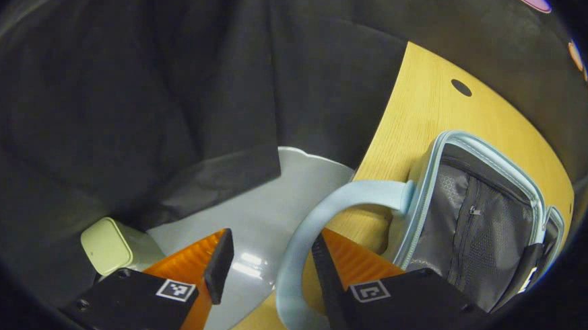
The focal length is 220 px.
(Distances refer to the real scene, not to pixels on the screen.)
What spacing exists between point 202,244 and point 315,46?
0.57 m

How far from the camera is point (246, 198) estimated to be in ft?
2.77

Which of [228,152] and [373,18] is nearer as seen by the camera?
[373,18]

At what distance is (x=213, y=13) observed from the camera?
321 mm

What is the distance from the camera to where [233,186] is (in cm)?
79.4

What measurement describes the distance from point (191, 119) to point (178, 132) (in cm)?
5.2

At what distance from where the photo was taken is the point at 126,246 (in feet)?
1.46

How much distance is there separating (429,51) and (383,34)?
4.78 inches

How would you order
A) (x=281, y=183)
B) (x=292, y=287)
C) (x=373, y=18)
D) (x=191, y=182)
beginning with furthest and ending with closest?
(x=281, y=183) > (x=191, y=182) > (x=373, y=18) > (x=292, y=287)

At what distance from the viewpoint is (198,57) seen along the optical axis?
0.39 m

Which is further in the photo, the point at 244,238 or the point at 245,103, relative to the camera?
the point at 244,238

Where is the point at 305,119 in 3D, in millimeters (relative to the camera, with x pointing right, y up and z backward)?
(44, 190, -774)

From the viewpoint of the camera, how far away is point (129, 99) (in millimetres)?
312

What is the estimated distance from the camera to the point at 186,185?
664 mm

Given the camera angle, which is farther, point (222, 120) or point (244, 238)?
point (244, 238)

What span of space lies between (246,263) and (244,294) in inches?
6.16

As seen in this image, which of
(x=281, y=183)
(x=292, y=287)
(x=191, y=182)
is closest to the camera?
(x=292, y=287)

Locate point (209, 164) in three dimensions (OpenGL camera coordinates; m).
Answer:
(-0.279, -0.001, -0.671)

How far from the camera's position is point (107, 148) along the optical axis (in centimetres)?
33.2

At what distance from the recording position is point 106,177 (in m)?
0.37

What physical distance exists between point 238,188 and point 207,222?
0.672 feet

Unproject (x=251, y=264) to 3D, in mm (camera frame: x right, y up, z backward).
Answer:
(-151, -435, -730)

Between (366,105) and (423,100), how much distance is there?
0.36 meters
